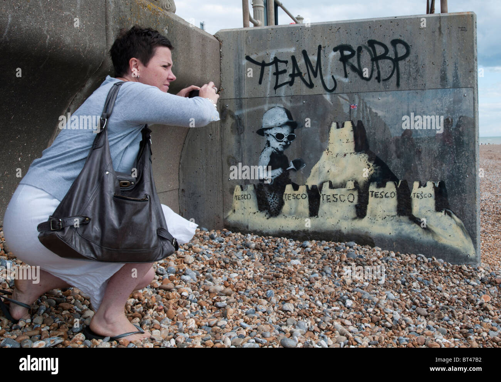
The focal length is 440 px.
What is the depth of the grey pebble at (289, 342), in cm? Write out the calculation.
Edge pixels: (280, 342), (297, 342)
Real size ≈ 10.4 cm
Apparent size = 297 − 280 = 17 px
Depth = focal length × real size ÷ apparent size = 440 × 10.4 ÷ 17 = 269.2 cm
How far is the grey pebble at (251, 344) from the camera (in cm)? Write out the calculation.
Edge pixels: (242, 345), (259, 345)
Real size ≈ 9.9 cm
Apparent size = 259 − 242 = 17 px
Depth = focal length × real size ÷ apparent size = 440 × 9.9 ÷ 17 = 256.2 cm
